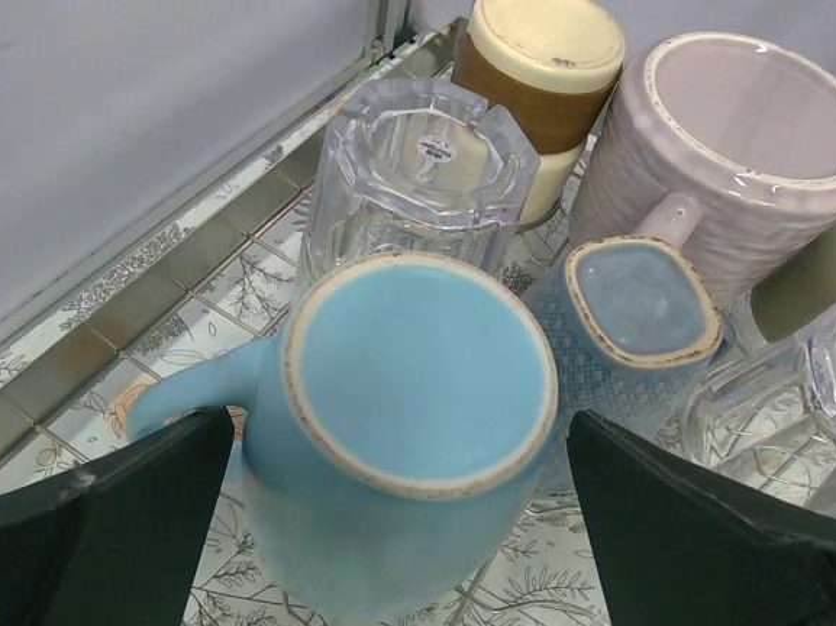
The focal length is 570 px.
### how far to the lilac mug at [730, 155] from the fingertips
160 millimetres

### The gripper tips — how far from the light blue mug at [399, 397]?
40 millimetres

